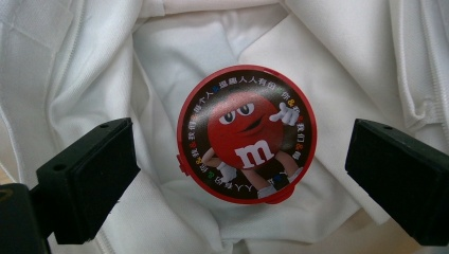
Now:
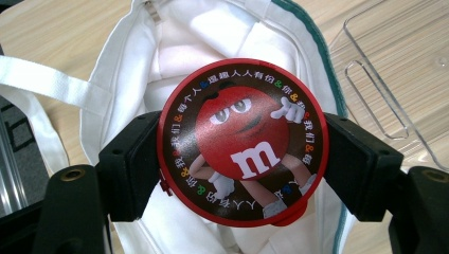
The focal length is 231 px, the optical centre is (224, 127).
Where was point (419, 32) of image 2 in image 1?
out of view
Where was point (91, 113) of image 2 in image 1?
[28, 38]
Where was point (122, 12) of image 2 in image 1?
out of view
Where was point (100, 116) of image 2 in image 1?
[48, 49]
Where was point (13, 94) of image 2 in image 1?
out of view
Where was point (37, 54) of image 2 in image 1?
out of view
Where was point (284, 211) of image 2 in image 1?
on the gripper
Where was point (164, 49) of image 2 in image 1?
out of view
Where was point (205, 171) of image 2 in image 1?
moved
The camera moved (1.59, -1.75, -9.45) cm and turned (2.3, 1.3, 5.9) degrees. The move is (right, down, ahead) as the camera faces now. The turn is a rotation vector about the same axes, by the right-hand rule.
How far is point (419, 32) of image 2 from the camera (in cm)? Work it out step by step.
Match in image 1: out of view, so can't triangulate
Depth ≈ 28.2 cm
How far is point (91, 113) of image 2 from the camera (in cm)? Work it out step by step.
Match in image 1: (28, 38)
Lens distortion: small
With the camera's turn undone = (28, 38) rotated by (-2.3, -1.3, -5.9) degrees = (14, 68)
Disparity in x = 14 − 91 = -77 px
Pixels from centre = 14 − 224 = -210 px
Depth = (focal length × move right − pixels from centre × move ahead) ÷ disparity = (231 × 1.59 − (-210) × (-9.45)) ÷ (-77) = (367.29 − 1984.5) ÷ (-77) = -1617.21 ÷ (-77) = 21.0 cm
